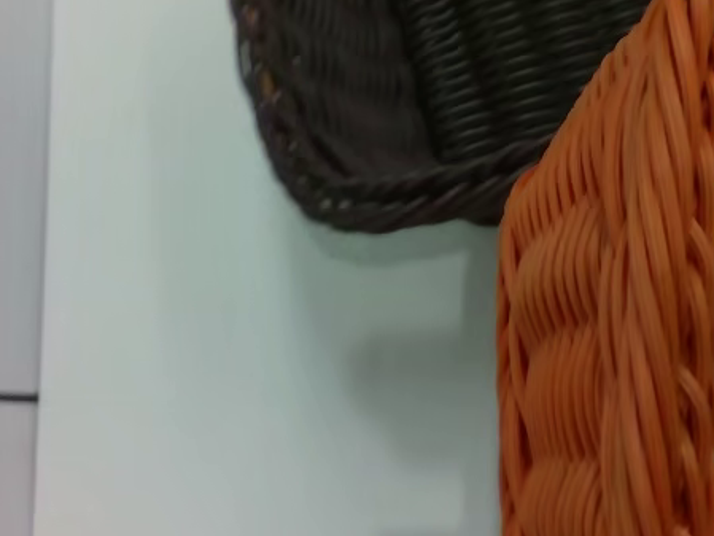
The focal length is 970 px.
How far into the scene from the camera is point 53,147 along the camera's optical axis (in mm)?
489

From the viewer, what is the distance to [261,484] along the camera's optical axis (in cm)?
41.2

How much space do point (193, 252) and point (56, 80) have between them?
0.128m

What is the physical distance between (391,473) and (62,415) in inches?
6.69

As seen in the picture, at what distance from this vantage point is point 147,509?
1.431 ft

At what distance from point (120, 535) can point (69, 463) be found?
1.70 inches

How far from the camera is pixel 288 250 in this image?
0.425 metres

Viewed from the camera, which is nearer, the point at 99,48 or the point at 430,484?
the point at 430,484

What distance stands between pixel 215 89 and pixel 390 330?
0.483 ft

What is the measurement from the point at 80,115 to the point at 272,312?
15.4 centimetres

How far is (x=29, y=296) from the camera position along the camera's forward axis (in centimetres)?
47.1

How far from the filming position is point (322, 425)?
404 mm

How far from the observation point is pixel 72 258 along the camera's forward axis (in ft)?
1.552

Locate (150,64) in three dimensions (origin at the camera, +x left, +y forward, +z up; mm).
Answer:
(101, 472, 100)

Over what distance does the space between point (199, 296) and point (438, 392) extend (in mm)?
122

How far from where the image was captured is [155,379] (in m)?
0.443

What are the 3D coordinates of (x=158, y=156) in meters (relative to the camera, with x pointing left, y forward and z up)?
(0.095, 0.462, 0.053)

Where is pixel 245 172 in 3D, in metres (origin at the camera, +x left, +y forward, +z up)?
(0.051, 0.441, 0.044)

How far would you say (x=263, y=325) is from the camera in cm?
42.4

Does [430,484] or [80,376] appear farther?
[80,376]
